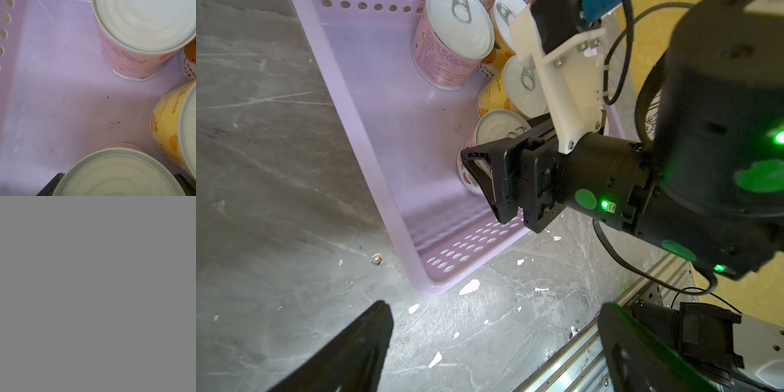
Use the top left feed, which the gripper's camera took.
Estimate depth: pixel (141, 7).
Answer:
Around 3.4 in
does pixel (26, 6) exceed 3.1 in in distance from the camera
Return a boolean.
Answer:
True
Estimate how far from the lens pixel (31, 77) is.
Answer:
Around 6.1 in
Depth estimate for pixel (46, 8), please.
Answer:
Around 6.4 in
So how far away from us is pixel (45, 174) in this picture?
Answer:
Around 5.5 in
What is the depth value of pixel (57, 137)?
Answer:
Around 5.7 in
